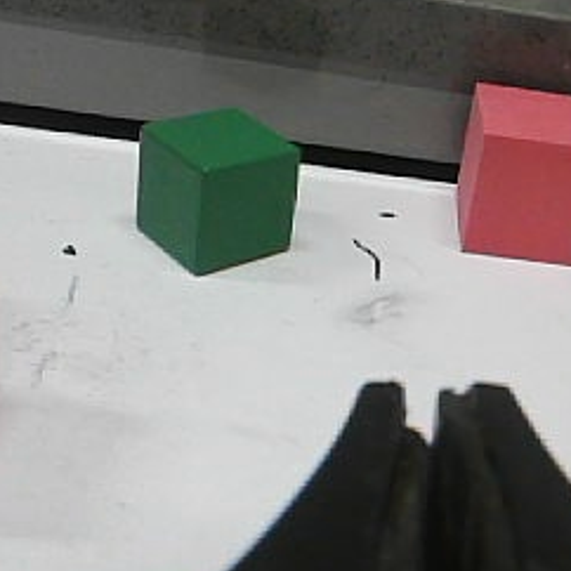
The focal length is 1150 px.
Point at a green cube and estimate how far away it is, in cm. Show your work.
Pixel: (218, 175)
Opposite edges: (138, 191), (296, 191)
Size in the image = 296 - 138 = 158 px
Real size ~ 6.6 cm
Distance from the camera = focal length * real size / size in the image = 1150 * 6.6 / 158 = 48.0 cm
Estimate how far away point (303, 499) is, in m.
0.096
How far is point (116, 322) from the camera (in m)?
0.435
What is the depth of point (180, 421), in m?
0.391
